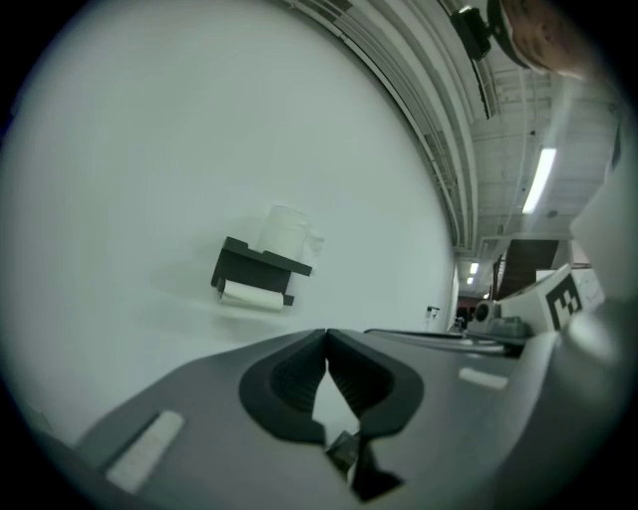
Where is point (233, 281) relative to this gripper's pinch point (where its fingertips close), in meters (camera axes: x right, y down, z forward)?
(-0.193, 0.003, 0.177)

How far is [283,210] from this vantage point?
27.6 cm

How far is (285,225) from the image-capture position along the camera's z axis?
27.2 centimetres

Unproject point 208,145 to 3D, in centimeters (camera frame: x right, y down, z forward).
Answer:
(-24.3, -23.5, 23.5)

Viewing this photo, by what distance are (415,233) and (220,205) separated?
3.465 ft

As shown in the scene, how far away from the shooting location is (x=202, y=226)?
0.248m

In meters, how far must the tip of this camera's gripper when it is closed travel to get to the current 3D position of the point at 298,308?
0.301

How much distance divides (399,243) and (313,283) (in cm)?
56.7

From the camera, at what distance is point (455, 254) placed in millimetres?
3037

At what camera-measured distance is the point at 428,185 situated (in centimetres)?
123.8

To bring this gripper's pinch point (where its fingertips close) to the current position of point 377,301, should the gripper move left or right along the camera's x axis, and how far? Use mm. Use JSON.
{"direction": "right", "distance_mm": 237}

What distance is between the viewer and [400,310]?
797mm

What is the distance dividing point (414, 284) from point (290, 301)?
0.953m

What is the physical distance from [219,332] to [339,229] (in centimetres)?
42.3

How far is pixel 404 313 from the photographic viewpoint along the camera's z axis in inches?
33.26

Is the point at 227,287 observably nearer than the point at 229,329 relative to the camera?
Yes

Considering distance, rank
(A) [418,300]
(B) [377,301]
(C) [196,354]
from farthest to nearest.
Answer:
(A) [418,300] → (B) [377,301] → (C) [196,354]

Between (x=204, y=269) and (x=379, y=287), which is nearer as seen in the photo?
(x=204, y=269)

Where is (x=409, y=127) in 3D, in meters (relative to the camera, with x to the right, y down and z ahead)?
(0.856, -1.256, 1.082)

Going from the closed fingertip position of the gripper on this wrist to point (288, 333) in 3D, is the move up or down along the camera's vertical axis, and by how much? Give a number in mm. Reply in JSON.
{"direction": "down", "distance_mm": 155}

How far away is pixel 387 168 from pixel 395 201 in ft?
0.585

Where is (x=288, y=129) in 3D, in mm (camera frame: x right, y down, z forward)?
(-94, -353, 347)

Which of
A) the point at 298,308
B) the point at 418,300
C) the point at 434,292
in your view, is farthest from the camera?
the point at 434,292

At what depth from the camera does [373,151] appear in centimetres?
60.5

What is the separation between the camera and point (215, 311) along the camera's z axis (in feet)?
0.866

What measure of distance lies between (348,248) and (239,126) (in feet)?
1.541

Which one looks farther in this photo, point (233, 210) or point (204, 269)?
point (233, 210)
